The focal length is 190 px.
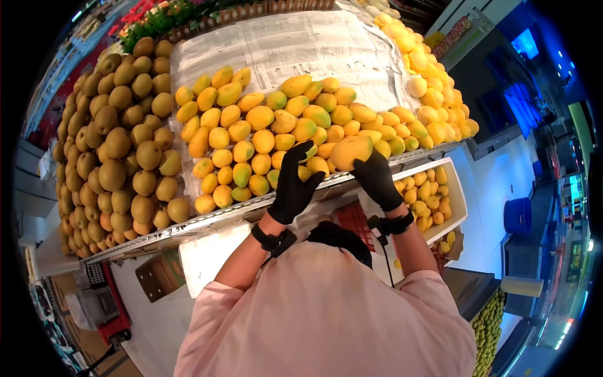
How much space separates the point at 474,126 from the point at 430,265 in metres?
0.889

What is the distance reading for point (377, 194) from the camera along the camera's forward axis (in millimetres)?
404

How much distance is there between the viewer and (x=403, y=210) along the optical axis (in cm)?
39.0

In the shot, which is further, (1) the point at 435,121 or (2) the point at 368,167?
(1) the point at 435,121

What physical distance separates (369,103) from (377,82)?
0.392 feet

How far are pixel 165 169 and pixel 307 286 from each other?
0.529 meters

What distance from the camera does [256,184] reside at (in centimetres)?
54.3

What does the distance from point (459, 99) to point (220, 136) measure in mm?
1139

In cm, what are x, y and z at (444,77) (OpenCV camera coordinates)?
(68.7, -61.1, 66.5)

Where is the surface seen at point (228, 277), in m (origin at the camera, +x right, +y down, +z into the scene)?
(-0.172, 0.169, 0.363)

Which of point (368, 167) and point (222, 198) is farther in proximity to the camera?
point (222, 198)

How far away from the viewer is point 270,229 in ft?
1.286

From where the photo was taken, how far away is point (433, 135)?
2.238 ft

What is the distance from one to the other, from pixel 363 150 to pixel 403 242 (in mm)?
221

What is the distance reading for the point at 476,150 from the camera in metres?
1.828

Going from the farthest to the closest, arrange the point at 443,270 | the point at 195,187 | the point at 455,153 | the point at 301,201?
1. the point at 455,153
2. the point at 443,270
3. the point at 195,187
4. the point at 301,201

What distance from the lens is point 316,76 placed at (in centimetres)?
61.2

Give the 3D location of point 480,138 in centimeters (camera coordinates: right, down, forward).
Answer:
(231.9, -79.6, 178.2)

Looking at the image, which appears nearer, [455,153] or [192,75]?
[192,75]

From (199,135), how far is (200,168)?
101 millimetres

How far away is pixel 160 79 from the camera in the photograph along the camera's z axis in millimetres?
401

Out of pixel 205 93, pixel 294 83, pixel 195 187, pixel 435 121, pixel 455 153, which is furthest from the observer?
pixel 455 153

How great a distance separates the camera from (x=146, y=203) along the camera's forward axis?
1.506ft
